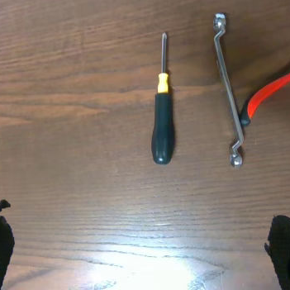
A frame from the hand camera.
Tool tip moves 10 centimetres along its heading. Still short of the black-handled screwdriver at (163, 116) afterwards? (Y/N)
Answer:
Y
How far sideways must you move the gripper to be aligned with the steel wrench at (229, 91)? No need to be exact. Don't use digits.
Answer:
nine centimetres to the right
How far is the steel wrench at (229, 91) from me, looking through this camera? No need to be exact. Don't use digits.
Answer:
twenty-eight centimetres
